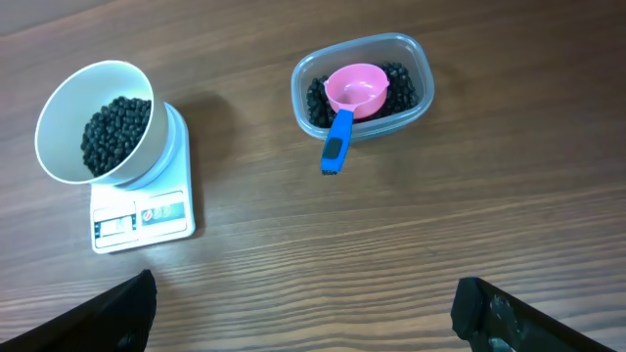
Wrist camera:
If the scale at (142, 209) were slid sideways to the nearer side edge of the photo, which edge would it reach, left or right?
left
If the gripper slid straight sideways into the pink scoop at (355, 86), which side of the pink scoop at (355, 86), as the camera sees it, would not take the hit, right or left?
right
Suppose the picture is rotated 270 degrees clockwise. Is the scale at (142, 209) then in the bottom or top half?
bottom
